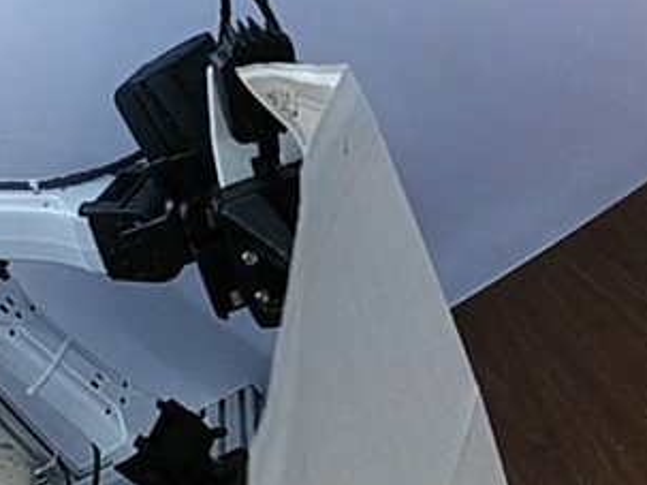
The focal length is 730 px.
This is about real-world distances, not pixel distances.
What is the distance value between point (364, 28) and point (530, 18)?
0.623ft

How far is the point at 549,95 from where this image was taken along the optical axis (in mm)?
788

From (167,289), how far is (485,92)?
426 millimetres

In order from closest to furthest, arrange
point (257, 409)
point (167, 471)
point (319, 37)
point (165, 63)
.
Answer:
point (165, 63) < point (167, 471) < point (319, 37) < point (257, 409)

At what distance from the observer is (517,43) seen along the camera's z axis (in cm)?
76.0

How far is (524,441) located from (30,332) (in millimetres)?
435

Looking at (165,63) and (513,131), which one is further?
(513,131)

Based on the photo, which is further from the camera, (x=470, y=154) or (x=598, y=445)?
(x=470, y=154)

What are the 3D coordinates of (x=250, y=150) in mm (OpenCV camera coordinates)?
(-38, -48, 375)

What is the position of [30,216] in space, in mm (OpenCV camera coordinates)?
(-206, -15, 484)

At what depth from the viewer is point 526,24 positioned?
0.75m

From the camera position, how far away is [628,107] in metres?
0.81

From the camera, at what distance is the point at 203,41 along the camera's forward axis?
1.253ft

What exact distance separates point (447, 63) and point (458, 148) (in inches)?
3.85

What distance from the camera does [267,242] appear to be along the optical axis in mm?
324

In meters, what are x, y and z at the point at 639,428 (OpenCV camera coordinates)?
(0.255, 0.155, 0.540)

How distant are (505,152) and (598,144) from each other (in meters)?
0.12

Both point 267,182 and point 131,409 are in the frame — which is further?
point 131,409

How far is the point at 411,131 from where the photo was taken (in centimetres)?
78.2

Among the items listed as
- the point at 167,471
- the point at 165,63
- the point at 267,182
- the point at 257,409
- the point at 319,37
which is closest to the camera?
the point at 267,182

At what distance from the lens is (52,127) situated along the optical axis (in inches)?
28.59

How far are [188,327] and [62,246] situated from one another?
1.272 ft

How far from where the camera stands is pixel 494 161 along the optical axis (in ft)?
2.66
